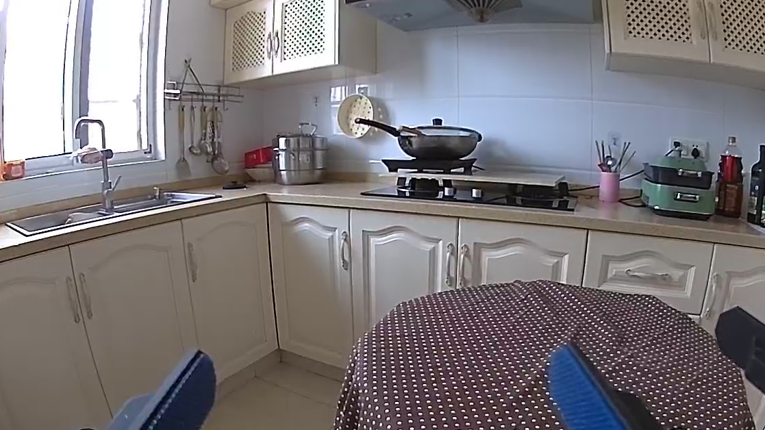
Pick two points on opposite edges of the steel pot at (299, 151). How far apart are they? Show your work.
Real size ≈ 25.5 cm
Edge pixels: (273, 154), (326, 154)
Apparent size = 326 - 273 = 53 px
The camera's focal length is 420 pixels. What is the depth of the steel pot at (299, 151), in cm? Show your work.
Distance = focal length * real size / apparent size = 420 * 25.5 / 53 = 202.1 cm
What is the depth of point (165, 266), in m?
1.26
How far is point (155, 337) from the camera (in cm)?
123.9
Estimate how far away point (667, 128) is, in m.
1.36
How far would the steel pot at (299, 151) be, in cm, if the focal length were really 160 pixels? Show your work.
Distance = focal length * real size / apparent size = 160 * 25.5 / 53 = 77.0 cm
